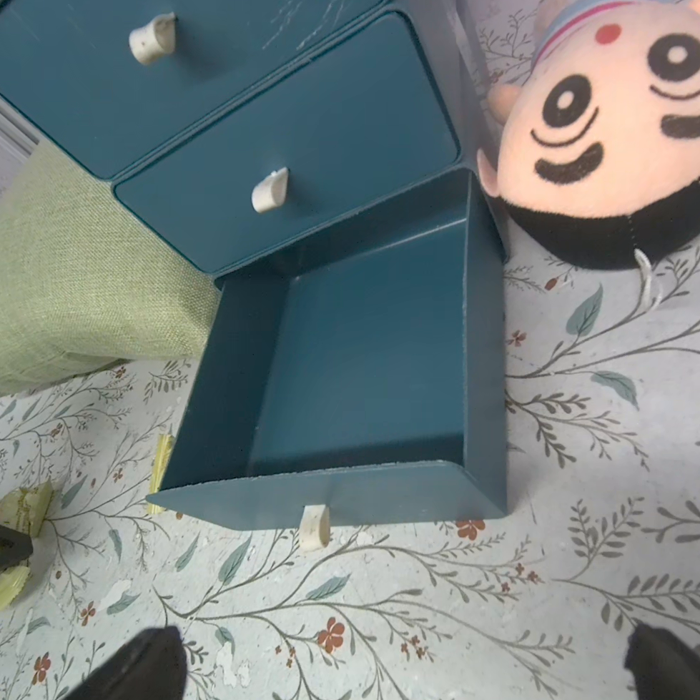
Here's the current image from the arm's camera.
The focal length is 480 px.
To put the teal drawer chest seen at column 264, row 97 where the plush toy seen at column 636, row 115 is, should it go right or left in the photo?
Right
Is 110 millimetres forward too short, in the sense that the gripper's fingertips would stop short of the teal drawer chest seen at column 264, row 97? Answer yes or no.
Yes
After a forward step of 200 millimetres, would the gripper's fingertips sit short of the plush toy seen at column 636, row 115? Answer yes or no.
No
